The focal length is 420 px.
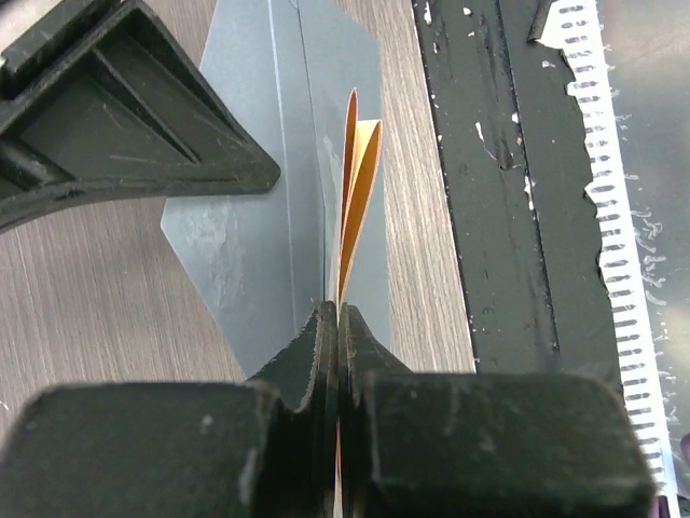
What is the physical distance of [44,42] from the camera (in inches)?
4.38

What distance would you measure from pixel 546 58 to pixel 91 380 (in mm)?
419

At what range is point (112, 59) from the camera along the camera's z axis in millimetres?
138

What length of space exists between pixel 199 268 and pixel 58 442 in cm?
14.1

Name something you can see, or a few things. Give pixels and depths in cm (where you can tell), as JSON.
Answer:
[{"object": "flat slate blue-grey paper envelope", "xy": [259, 216], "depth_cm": 18.1}, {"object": "folded tan paper letter", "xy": [359, 183]}]

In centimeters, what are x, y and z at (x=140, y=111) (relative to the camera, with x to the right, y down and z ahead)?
(-7.1, -5.1, 14.4)

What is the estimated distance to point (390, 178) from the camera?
313mm

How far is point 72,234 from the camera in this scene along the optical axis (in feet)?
1.066

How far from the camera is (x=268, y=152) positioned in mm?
181

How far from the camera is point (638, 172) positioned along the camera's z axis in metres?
0.302

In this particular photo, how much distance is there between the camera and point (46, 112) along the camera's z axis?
128 mm

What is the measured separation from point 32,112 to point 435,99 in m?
0.257

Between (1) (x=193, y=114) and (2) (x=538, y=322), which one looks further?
(2) (x=538, y=322)

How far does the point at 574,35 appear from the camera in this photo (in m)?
0.302

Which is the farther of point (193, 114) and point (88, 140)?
point (193, 114)

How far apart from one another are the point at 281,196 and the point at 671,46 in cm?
31.1

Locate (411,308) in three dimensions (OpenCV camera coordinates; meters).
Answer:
(0.048, 0.035, 0.314)
